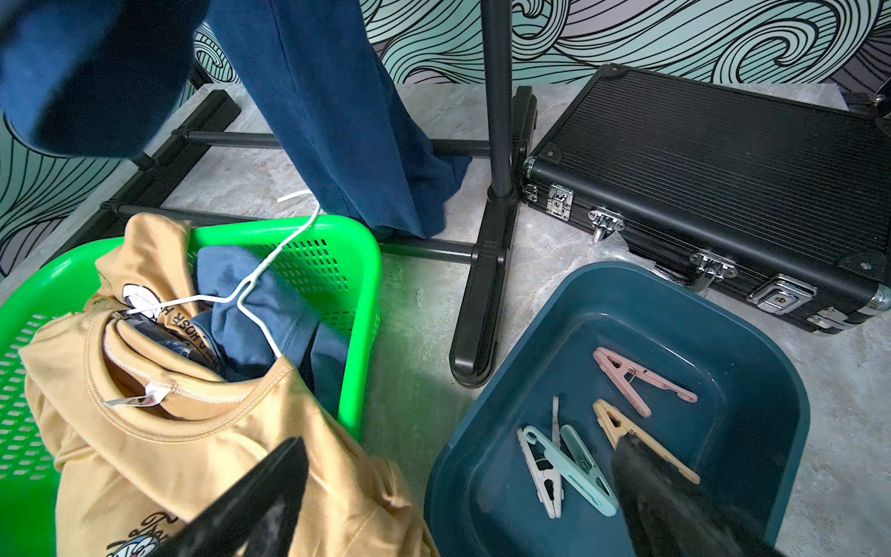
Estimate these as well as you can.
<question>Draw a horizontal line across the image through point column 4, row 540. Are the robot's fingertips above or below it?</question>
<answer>above</answer>
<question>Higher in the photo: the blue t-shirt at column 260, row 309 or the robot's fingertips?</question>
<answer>the blue t-shirt at column 260, row 309</answer>
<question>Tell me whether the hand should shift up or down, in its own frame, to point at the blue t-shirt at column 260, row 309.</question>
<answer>down</answer>
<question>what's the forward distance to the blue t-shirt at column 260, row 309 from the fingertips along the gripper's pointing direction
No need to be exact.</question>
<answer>16 centimeters</answer>
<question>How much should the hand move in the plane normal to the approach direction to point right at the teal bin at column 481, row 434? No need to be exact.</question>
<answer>2 centimeters right, 13 centimeters down</answer>
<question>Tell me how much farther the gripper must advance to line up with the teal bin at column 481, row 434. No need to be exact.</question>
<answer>11 centimeters</answer>
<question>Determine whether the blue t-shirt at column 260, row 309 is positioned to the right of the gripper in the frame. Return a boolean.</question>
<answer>false</answer>
